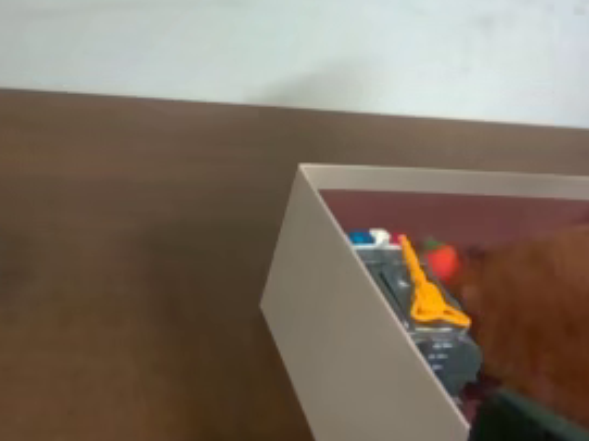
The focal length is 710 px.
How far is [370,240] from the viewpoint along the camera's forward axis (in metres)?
0.354

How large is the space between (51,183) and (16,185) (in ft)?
0.078

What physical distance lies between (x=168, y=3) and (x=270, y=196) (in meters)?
0.194

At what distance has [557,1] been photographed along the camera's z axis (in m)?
0.692

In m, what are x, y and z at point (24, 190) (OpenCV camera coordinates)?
(-0.178, -0.020, 0.446)

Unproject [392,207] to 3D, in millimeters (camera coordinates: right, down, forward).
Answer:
(47, -7, 379)

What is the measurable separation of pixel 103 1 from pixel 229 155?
166 mm

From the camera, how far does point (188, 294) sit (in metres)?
0.399

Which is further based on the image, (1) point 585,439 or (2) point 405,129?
(2) point 405,129

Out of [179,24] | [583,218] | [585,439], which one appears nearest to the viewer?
[585,439]

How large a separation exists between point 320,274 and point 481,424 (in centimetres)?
22.3

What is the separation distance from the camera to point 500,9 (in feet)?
2.225

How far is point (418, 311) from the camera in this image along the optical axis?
323 millimetres

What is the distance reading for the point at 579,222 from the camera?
0.421 m

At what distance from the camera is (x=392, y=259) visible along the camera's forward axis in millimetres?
341

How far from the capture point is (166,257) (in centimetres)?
42.3

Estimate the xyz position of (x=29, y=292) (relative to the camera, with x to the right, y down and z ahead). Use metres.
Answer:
(-0.142, 0.039, 0.364)

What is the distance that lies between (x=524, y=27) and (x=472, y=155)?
5.41 inches

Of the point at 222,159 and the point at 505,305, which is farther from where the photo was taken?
the point at 222,159

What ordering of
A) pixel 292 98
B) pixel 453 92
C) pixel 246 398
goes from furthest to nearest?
pixel 453 92, pixel 292 98, pixel 246 398

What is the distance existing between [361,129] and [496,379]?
1.081 feet

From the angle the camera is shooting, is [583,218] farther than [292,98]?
No

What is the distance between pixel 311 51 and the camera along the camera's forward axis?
2.105 ft
